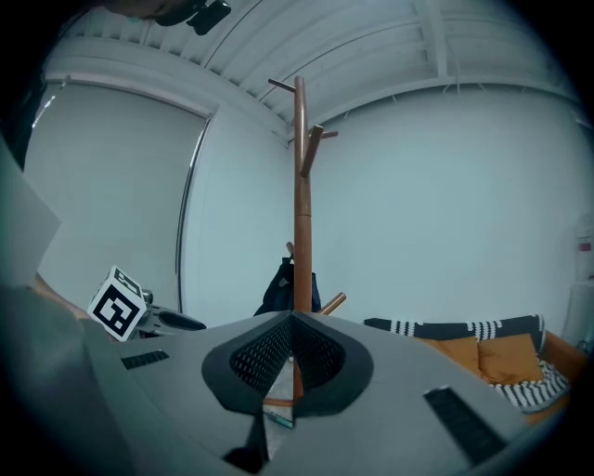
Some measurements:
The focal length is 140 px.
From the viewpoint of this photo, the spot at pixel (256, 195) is 1089 mm away.
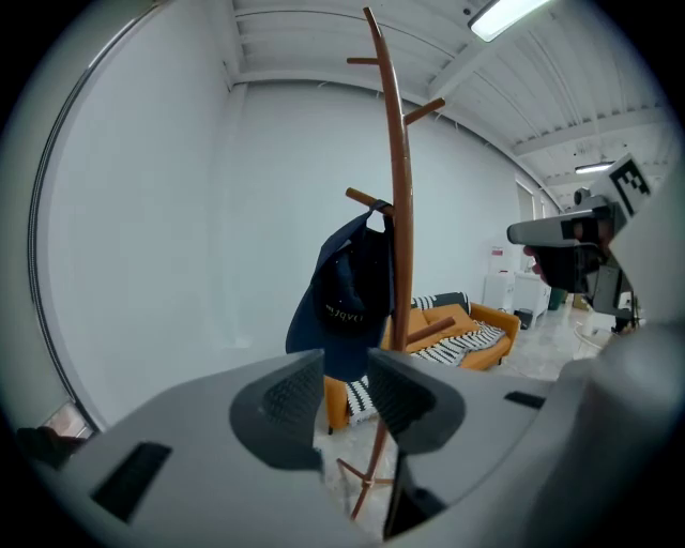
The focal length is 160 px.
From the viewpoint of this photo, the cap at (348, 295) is 238 mm away.
